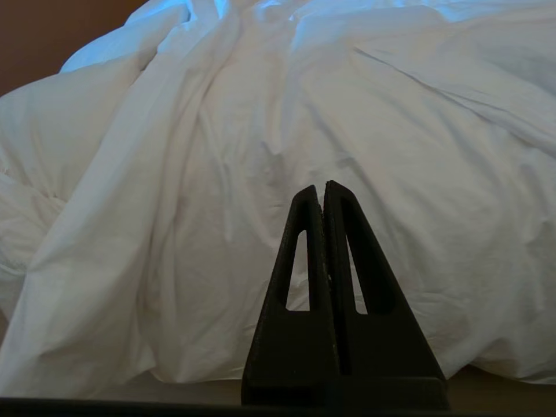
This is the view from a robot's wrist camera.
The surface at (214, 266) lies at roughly 0.506 m from the camera.
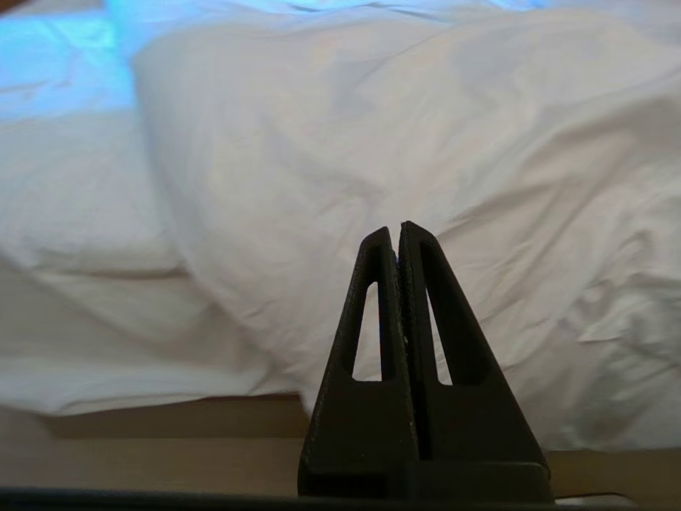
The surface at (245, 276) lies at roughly 0.456 m from the camera.
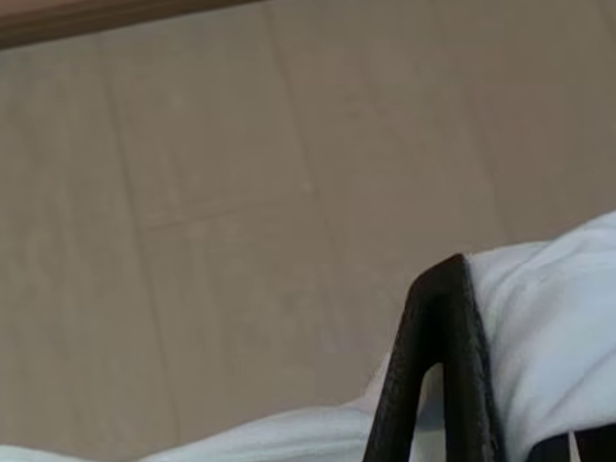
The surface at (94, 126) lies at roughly 1.052 m from the camera.
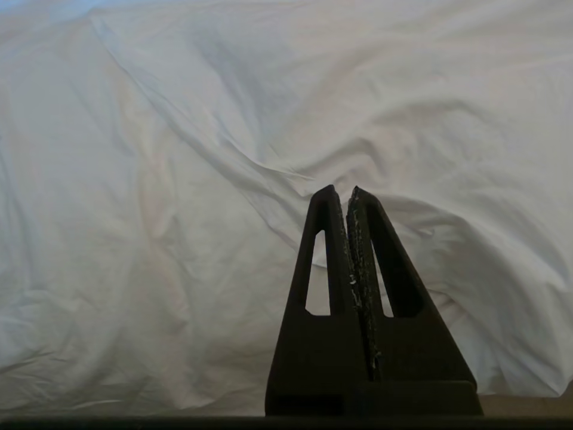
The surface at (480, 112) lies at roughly 0.326 m from the camera.
